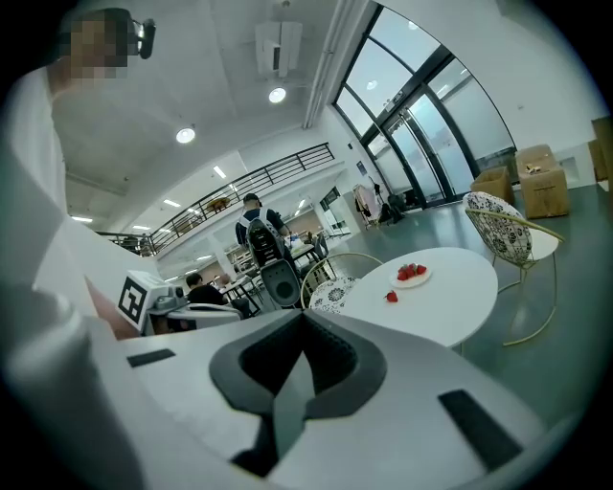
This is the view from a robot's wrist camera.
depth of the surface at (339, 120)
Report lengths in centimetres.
392.6 cm, roughly.

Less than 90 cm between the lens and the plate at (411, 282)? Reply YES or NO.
YES

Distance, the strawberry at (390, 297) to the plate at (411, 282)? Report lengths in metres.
My estimate is 0.095 m.

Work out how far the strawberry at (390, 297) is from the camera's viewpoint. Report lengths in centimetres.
Depth: 38.7 cm.

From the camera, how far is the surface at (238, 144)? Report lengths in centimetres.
Around 425.8 cm.

